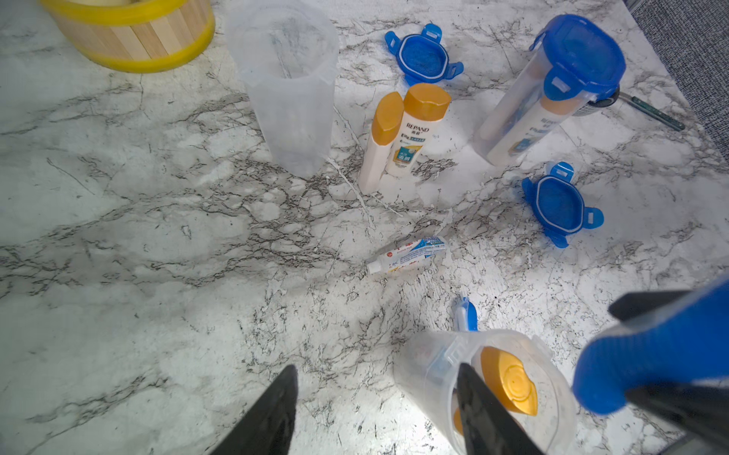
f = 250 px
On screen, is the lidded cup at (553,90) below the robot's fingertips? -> no
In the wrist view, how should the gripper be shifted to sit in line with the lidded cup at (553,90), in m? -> 0.174 meters to the right; 0.091 meters up
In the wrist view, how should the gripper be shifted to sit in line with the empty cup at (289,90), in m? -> 0.060 meters to the left; 0.091 meters up
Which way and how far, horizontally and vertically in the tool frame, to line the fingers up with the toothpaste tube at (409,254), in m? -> 0.041 meters to the right; 0.063 meters down
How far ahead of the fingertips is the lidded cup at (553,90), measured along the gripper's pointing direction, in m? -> 0.214 meters
